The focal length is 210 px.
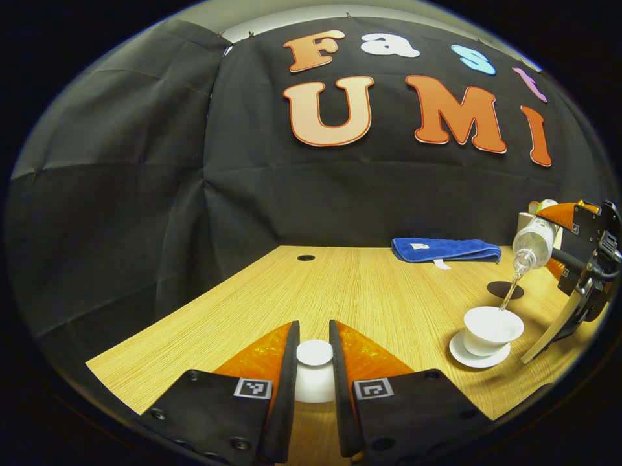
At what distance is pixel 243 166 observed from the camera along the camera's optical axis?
2.266ft

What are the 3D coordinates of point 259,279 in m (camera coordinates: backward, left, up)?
(-0.473, 0.123, -0.127)

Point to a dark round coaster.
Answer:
(504, 290)

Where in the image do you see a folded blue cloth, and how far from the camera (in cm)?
(445, 250), 54.7 cm

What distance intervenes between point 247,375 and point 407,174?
705 millimetres

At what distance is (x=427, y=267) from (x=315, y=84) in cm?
79.5

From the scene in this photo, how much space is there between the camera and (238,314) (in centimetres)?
30.9

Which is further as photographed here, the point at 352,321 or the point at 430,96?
the point at 430,96

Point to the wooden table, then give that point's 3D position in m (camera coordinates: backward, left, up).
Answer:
(350, 291), at (-0.410, -0.083, -0.138)

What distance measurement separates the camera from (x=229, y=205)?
0.709m

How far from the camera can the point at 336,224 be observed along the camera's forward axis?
28.94 inches

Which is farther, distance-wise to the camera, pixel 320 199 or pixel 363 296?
pixel 320 199

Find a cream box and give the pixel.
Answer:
(529, 222)

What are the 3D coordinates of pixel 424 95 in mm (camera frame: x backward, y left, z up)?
(-476, -387, 539)

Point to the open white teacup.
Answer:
(492,326)

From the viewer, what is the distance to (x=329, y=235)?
29.76 inches

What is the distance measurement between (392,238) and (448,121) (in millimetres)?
527

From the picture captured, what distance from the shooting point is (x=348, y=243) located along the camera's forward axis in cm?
74.6

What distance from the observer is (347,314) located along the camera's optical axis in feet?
1.051

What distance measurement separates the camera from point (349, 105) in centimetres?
58.4

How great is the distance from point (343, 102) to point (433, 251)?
64.2 centimetres

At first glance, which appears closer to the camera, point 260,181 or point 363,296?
point 363,296

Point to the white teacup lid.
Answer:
[314,353]
